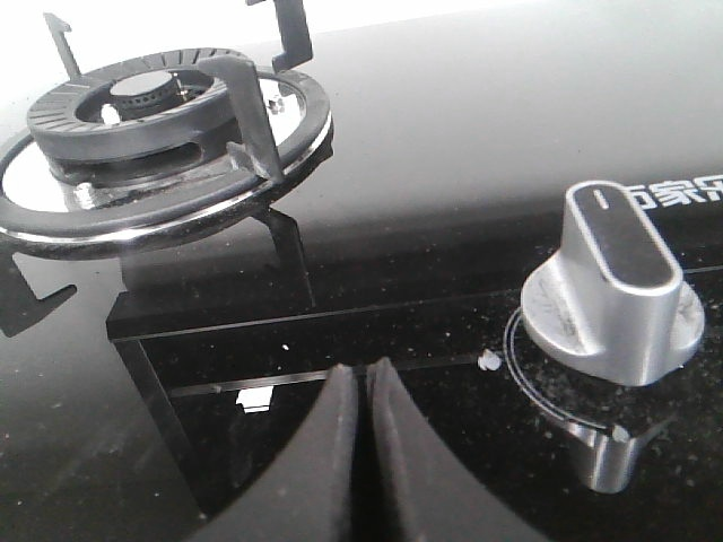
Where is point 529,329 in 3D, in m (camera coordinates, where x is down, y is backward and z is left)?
(0.022, -0.146, -0.044)

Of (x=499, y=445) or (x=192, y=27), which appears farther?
(x=192, y=27)

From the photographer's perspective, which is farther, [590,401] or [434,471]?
[590,401]

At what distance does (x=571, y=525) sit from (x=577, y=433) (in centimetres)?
2.3

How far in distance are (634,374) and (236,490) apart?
9.5 centimetres

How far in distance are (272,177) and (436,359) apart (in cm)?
12.2

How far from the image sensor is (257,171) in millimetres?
241

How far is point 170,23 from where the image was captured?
0.54m

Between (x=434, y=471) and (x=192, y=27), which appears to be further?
(x=192, y=27)

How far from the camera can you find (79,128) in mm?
262

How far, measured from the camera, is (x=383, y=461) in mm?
73

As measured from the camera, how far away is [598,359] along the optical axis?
12.9 centimetres

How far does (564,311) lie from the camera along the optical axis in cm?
13.9

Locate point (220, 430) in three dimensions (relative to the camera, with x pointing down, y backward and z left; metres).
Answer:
(0.048, -0.145, 0.037)

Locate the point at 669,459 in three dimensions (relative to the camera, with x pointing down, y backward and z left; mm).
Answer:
(47, -123, -67)

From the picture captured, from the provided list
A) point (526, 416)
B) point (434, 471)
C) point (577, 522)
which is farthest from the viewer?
point (526, 416)

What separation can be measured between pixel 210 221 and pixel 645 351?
0.17 meters

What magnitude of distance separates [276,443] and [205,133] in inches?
6.66

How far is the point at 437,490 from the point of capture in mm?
60

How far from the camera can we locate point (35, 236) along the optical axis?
240 millimetres

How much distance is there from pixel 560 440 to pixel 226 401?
0.09 metres

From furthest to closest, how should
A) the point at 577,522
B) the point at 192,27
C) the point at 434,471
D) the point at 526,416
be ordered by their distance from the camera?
the point at 192,27, the point at 526,416, the point at 577,522, the point at 434,471

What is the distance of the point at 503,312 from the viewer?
0.545ft
